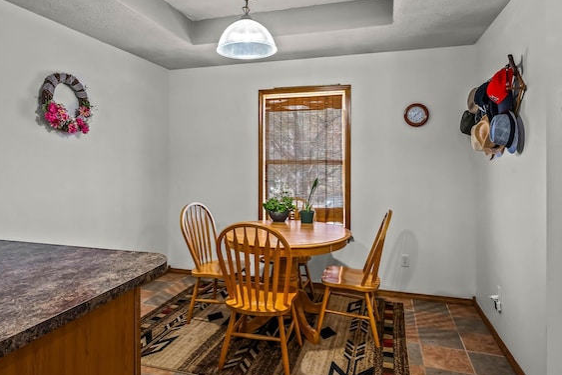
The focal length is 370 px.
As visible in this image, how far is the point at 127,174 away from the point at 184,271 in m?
1.32

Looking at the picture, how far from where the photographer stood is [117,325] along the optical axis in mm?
1102

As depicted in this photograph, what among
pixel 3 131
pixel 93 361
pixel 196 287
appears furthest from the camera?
pixel 196 287

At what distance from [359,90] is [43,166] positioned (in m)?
2.82

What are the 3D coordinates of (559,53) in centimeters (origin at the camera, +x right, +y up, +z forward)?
(139, 67, 184)

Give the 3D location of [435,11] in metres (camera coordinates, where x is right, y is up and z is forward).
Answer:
(1.11, 1.26, 2.62)

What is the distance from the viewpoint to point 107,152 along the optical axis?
3.33 meters

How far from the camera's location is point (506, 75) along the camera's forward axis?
89.3 inches

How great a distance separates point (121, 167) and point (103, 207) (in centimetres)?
44

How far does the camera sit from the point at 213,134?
13.4 feet

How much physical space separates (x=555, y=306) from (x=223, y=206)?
9.83 feet

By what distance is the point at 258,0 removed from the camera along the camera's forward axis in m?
2.95

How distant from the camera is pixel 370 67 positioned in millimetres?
3575

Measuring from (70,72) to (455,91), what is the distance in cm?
333

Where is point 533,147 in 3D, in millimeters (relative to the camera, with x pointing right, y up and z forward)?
(1383, 220, 2036)

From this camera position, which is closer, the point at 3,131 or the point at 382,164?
the point at 3,131

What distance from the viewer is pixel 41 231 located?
271cm

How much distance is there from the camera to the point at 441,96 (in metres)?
3.41

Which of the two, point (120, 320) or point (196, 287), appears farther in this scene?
point (196, 287)

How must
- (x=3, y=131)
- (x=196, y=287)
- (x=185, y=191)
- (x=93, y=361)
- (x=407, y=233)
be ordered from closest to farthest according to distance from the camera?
(x=93, y=361) → (x=3, y=131) → (x=196, y=287) → (x=407, y=233) → (x=185, y=191)

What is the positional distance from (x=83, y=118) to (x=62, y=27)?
2.32ft

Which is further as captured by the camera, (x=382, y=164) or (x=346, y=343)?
(x=382, y=164)

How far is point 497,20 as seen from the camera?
269 centimetres
